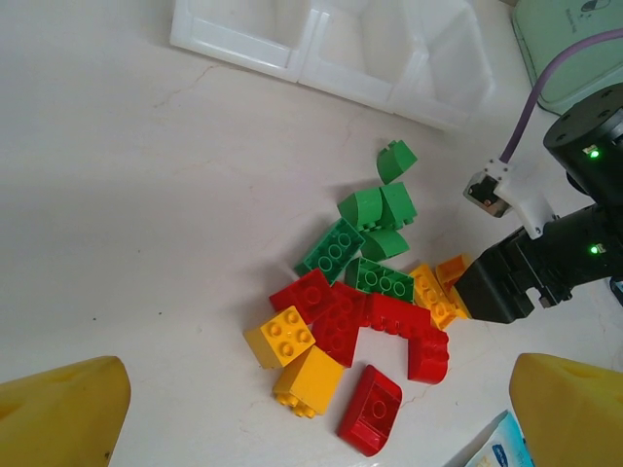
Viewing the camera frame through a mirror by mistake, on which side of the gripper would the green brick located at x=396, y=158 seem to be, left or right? left
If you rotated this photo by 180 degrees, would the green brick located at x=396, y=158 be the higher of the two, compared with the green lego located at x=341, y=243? no
